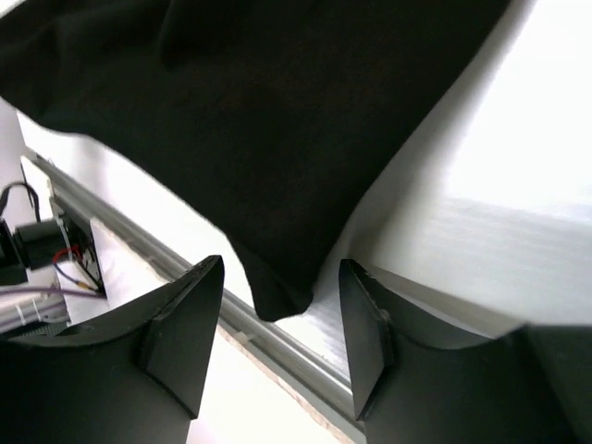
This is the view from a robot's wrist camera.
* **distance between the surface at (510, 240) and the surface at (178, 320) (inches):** 4
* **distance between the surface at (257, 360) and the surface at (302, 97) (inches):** 6
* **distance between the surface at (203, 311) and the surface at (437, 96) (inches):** 4
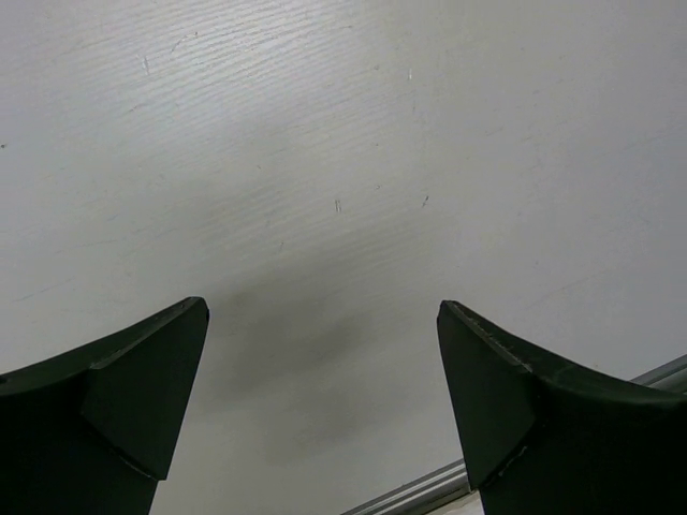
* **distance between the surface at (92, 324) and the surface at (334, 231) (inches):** 6
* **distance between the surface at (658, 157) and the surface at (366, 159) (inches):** 8
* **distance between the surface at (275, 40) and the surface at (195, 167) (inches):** 3
